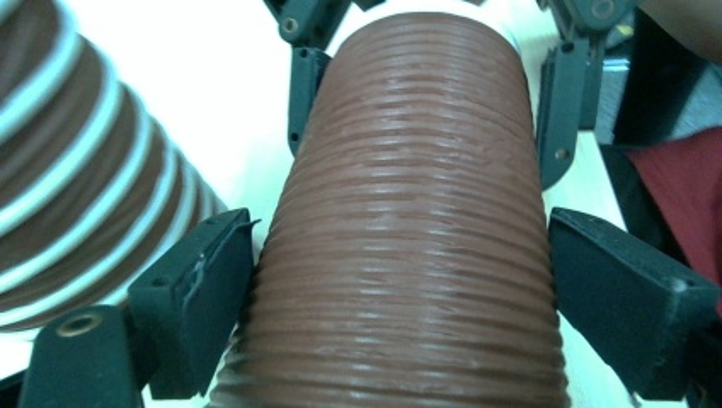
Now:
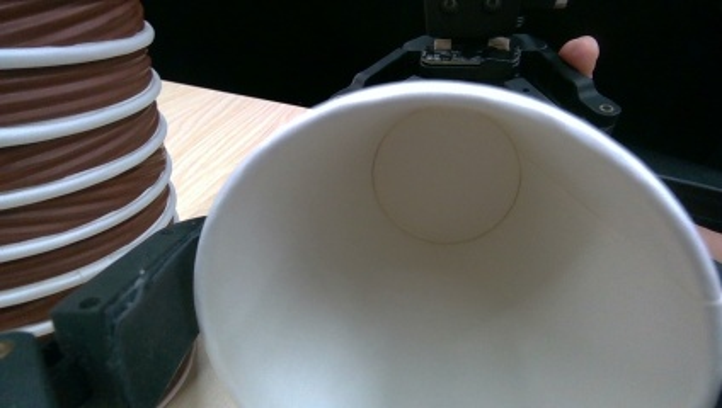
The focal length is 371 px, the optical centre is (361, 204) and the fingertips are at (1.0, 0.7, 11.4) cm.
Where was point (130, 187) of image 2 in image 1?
[145, 191]
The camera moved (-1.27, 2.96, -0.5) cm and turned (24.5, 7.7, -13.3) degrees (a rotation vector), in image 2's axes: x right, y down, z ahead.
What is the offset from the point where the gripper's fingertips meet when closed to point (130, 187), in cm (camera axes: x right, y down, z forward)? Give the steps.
Same point in image 1: (145, 191)
Lens distortion: small
With the camera's turn undone = (145, 191) rotated by (-24.5, -7.7, 13.3) degrees = (49, 297)
Shift in y = 297 − 187 = 110 px
Pixels from centre = 297 − 204 = 93 px
Depth = (focal length × move down − pixels from centre × move ahead) ÷ shift = (371 × 2.96 − 93 × (-0.5)) ÷ 110 = (1098.16 − (-46.5)) ÷ 110 = 1144.66 ÷ 110 = 10.4 cm
Right of the camera = (x − centre x) × depth ÷ focal length = (130 − 361) × 10.4 ÷ 371 = -6.5 cm
Down from the camera = (y − centre y) × depth ÷ focal length = (187 − 204) × 10.4 ÷ 371 = -0.5 cm
From the fingertips = (right, down, depth) − fingertips = (-6.5, -0.5, 10.4) − (1.0, 0.7, 11.4) = (-7.5, -1.2, -1.0) cm
Would closing now pinch that exact spot? no
